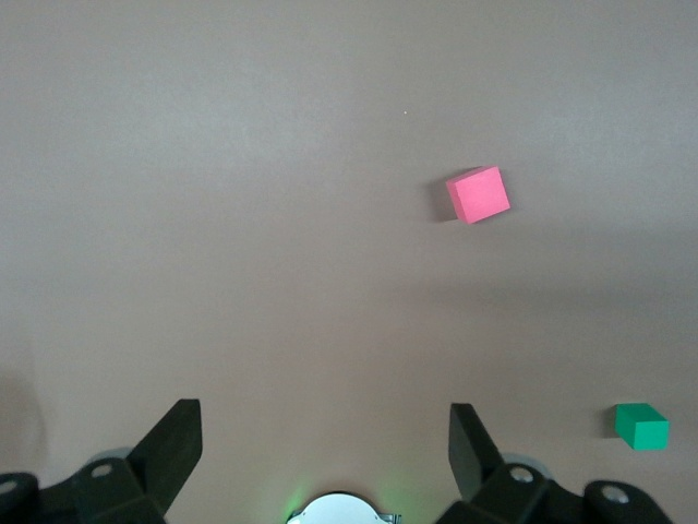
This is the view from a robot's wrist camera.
the point at (119, 28) depth	0.580 metres
camera range to the point at (652, 46)	0.565 metres
the point at (167, 60)-the point at (491, 380) closer to camera	the point at (167, 60)
camera range to the point at (617, 354)	0.666 metres
